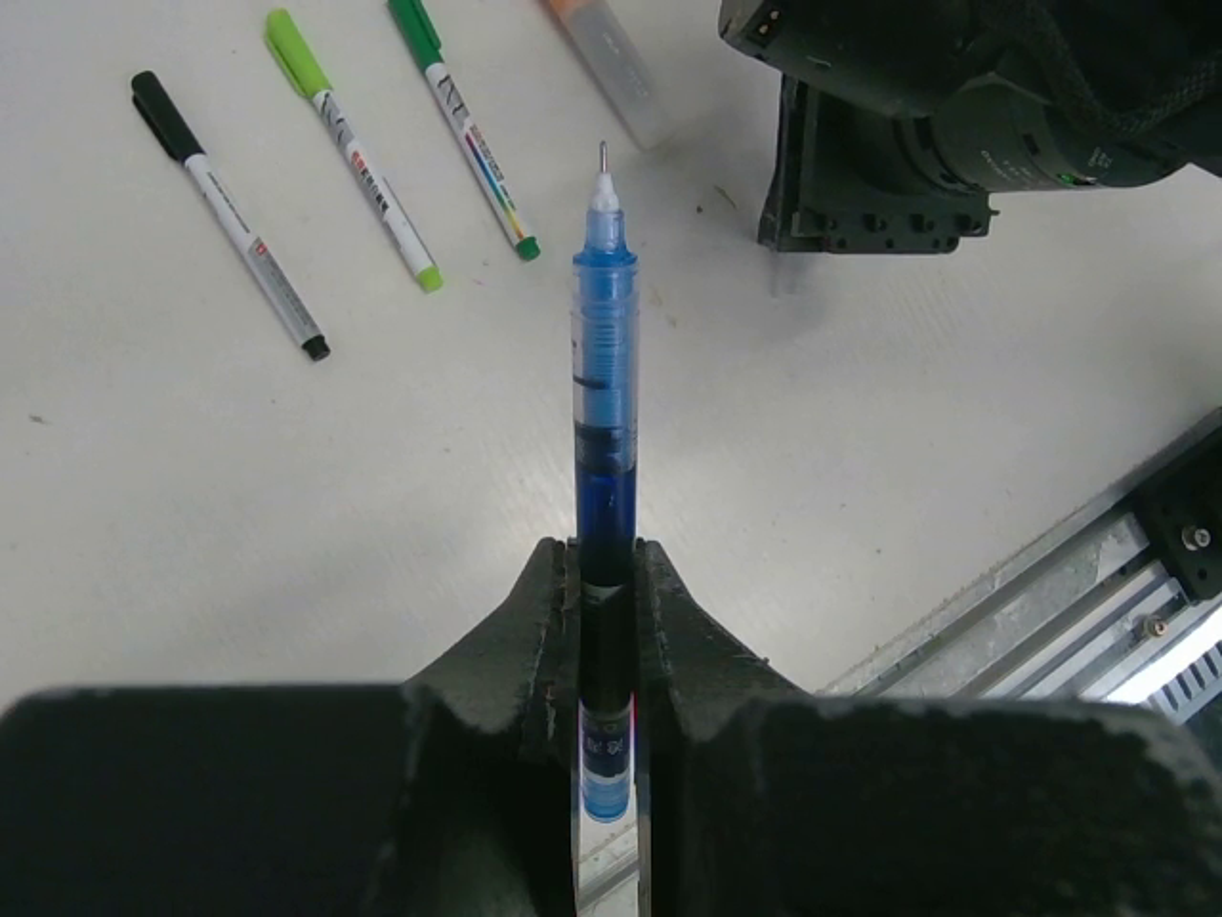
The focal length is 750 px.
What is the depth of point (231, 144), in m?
0.33
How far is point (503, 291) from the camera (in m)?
0.34
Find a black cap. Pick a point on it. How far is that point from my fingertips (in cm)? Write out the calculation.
Where the fingertips would meet: pixel (612, 557), depth ≈ 14.9 cm
Black cap: pixel (149, 100), depth ≈ 31.4 cm
Forward = object depth − fingertip depth = 31.4 − 14.9 = 16.5 cm
Right of the fingertips ≈ -19.6 cm
Down from the fingertips ≈ -17.3 cm
Straight-line distance = √(forward² + right² + down²) = √(16.5² + (-19.6)² + (-17.3)²) = 30.9 cm
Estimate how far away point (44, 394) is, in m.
0.30
